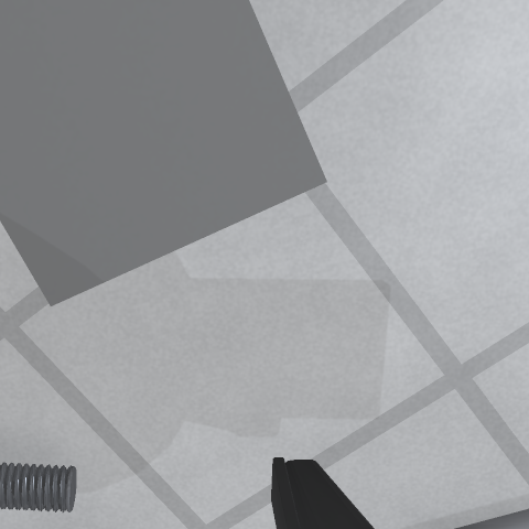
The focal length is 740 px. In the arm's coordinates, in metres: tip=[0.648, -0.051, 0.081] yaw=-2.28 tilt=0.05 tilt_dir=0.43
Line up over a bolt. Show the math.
Bolt: at (0, 479)
Going straight down, the gripper lands at: (137, 428)
Error right in the picture: about -0.023 m
Error up in the picture: about -0.005 m
Picture right, in the arm's axes = (cos(yaw), sin(yaw)) = (cos(-2.28), sin(-2.28)) = (-0.651, -0.759)
Picture up, in the arm's axes = (-sin(yaw), cos(yaw)) = (0.759, -0.651)
Move = error right * picture right + error up * picture up = -0.023 * (-0.651, -0.759) + (-0.005) * (0.759, -0.651) = (0.011, 0.021) m
Target = tip + move = (0.648, -0.051) + (0.011, 0.021) = (0.659, -0.030) m
Length of the move = sqrt(0.011^2 + 0.021^2) = 0.024 m
Already lined up (within 0.02 m)? 0.024 >= 0.02, so no
